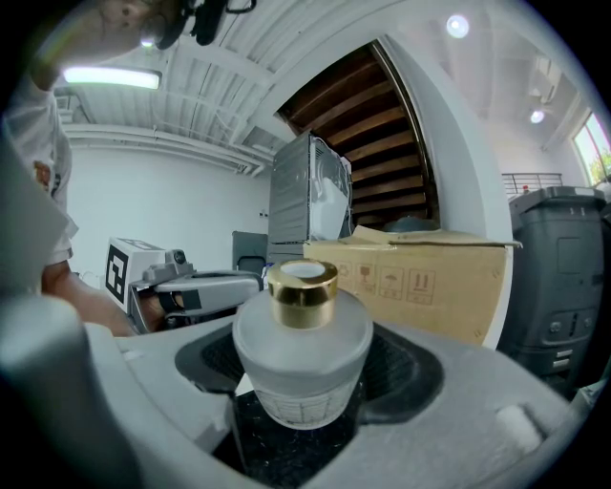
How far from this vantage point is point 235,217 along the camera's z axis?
7.840 ft

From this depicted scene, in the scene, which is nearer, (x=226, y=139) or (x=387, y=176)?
(x=387, y=176)

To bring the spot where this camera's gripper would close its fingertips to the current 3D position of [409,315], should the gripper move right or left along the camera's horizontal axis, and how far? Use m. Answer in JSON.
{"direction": "right", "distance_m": 0.223}

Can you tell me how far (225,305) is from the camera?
4.65 inches

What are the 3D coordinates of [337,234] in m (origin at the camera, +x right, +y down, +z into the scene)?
(0.219, -0.055, 1.021)

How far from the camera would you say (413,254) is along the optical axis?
24.0 centimetres

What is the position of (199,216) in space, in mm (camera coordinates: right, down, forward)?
(-1739, -415, 1985)

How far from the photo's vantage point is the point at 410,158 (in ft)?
4.488

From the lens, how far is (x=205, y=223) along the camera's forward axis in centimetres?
205.4

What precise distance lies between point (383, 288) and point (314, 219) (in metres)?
0.677

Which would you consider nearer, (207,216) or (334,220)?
(334,220)

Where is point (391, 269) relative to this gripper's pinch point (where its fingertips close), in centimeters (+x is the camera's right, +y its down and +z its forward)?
(18.4, 0.5, 16.7)

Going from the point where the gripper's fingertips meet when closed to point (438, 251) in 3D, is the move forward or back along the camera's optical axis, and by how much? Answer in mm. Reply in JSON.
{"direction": "forward", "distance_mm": 100}

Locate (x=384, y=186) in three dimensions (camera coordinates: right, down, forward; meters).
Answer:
(1.117, -0.802, 1.866)

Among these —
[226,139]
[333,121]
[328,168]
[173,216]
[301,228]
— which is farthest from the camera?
[226,139]

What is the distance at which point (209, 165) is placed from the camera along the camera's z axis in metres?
2.071

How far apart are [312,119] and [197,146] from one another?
1.743 metres

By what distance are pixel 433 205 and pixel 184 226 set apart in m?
3.860

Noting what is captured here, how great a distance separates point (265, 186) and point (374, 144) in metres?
2.157

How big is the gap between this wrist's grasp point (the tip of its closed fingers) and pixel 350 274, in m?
0.272

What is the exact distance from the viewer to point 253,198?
263.7 centimetres

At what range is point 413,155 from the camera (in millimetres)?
1330

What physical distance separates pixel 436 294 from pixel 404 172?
1.962 meters

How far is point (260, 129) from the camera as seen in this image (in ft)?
5.863

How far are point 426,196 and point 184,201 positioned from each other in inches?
140.84

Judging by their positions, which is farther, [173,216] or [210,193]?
[210,193]

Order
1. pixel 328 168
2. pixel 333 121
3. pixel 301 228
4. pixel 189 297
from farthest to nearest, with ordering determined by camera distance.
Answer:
pixel 333 121
pixel 328 168
pixel 301 228
pixel 189 297
